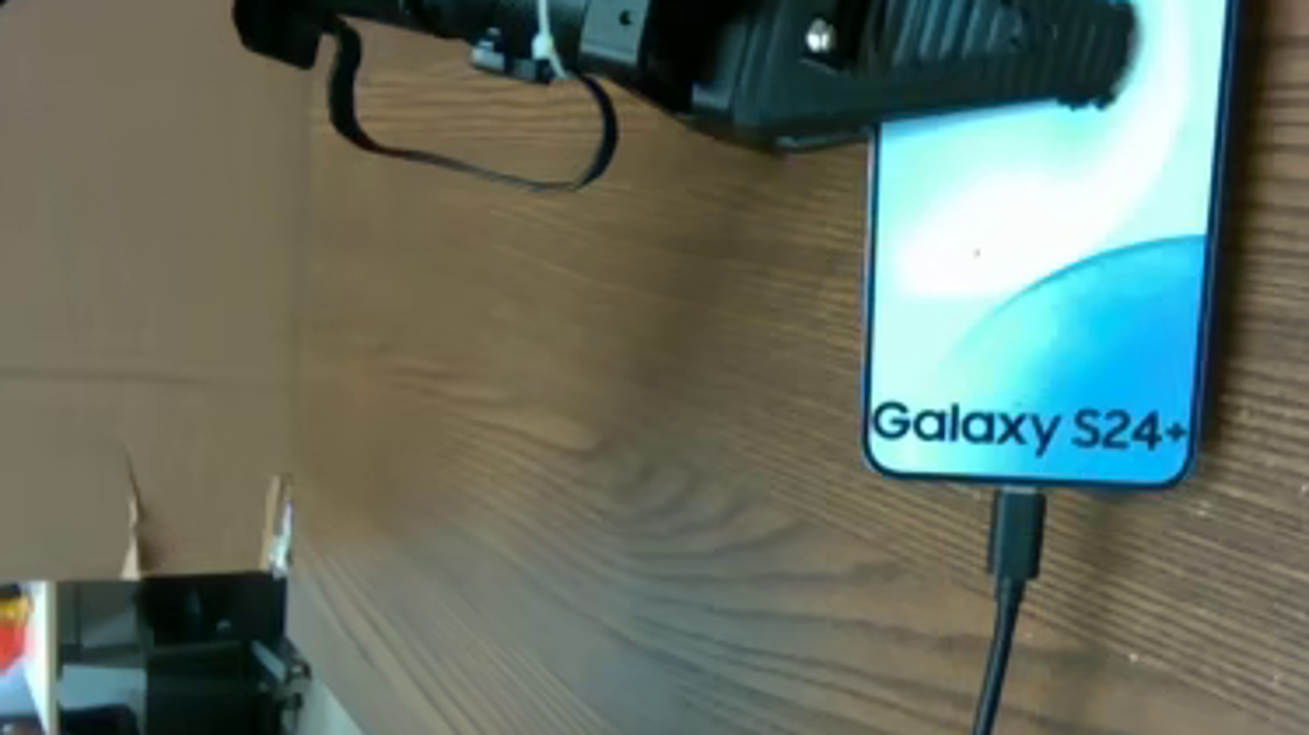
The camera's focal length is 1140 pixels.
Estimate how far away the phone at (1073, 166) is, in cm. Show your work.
Actual size ~ 7.4 cm
Opposite edges: (876, 152), (1222, 178)
Size in the image = sqrt((1222 - 876)**2 + (178 - 152)**2) = 347 px
Depth = focal length * actual size / size in the image = 1140 * 7.4 / 347 = 24.3 cm
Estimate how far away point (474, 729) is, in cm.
61.3
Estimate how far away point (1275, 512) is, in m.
0.254
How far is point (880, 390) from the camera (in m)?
0.270
